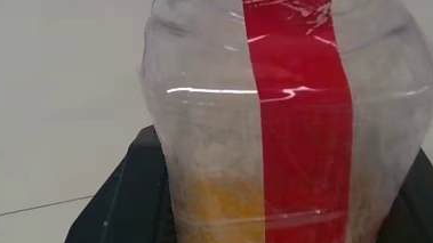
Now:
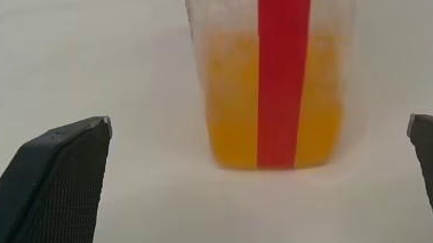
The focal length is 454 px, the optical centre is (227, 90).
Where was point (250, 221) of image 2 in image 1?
out of view
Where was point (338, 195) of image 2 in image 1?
out of view
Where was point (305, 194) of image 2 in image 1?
out of view
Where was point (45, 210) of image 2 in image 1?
on the gripper
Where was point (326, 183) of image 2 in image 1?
out of view
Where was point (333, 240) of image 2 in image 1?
out of view
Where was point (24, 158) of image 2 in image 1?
on the gripper
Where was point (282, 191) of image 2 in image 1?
out of view
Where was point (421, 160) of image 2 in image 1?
on the gripper
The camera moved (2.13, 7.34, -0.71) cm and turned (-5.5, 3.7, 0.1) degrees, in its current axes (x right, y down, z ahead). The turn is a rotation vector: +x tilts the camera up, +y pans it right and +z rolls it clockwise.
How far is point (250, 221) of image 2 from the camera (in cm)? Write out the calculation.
Same point in image 1: out of view, so can't triangulate
Depth by eye ≈ 13.4 cm
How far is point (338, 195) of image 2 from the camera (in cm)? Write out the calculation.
Same point in image 1: out of view, so can't triangulate
Depth by eye ≈ 13.7 cm
